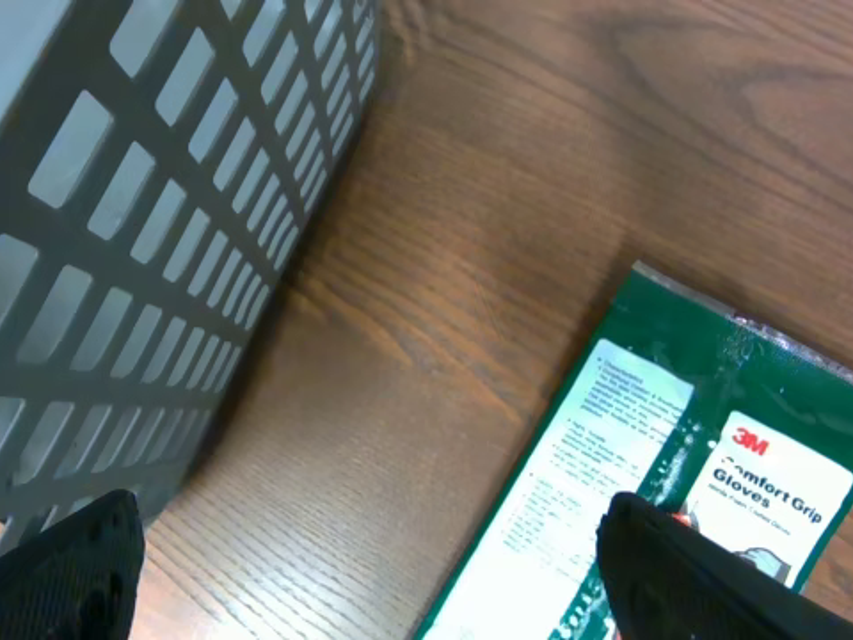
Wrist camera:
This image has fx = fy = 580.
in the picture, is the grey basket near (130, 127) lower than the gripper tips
No.
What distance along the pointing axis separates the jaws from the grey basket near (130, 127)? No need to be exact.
4 inches.
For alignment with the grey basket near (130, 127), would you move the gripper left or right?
Left.
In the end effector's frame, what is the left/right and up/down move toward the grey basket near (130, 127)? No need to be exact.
Left by 2 inches / up by 2 inches.
